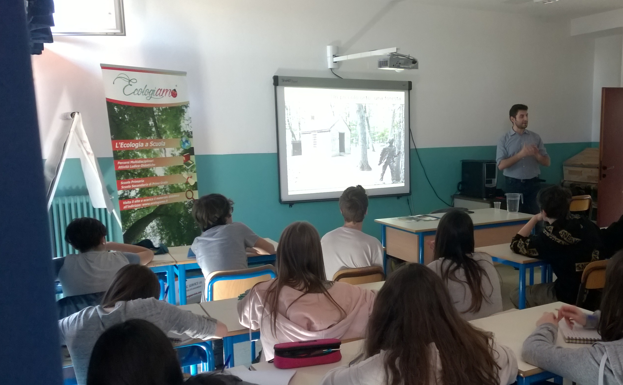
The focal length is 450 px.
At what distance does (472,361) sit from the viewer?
3.90 feet

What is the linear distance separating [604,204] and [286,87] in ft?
15.0

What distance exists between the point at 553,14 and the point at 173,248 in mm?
5975

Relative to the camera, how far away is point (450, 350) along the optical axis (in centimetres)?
119

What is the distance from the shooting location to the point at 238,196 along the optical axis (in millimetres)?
4840

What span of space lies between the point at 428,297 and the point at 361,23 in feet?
15.3

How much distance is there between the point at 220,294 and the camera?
2676 millimetres

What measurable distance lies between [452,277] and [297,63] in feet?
11.6

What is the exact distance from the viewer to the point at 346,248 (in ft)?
9.08

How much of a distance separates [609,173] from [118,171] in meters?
6.08

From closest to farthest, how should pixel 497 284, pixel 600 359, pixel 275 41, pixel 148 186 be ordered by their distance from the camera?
pixel 600 359 < pixel 497 284 < pixel 148 186 < pixel 275 41

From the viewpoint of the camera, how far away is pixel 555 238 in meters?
2.79

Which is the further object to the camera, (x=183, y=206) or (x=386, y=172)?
(x=386, y=172)

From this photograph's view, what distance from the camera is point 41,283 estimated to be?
1.23 feet

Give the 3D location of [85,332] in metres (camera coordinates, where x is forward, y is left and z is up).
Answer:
(1.61, 0.81, -0.50)

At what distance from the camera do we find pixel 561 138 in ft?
22.1

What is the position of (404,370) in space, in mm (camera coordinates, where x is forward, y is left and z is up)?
(1134, -235, -448)

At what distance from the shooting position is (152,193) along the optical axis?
161 inches

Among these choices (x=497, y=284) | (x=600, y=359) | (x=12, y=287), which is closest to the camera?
(x=12, y=287)

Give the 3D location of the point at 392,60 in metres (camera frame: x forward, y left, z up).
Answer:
(4.26, -0.76, 1.25)

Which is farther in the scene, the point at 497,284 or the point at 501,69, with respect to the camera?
the point at 501,69

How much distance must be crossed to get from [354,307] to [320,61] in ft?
12.5
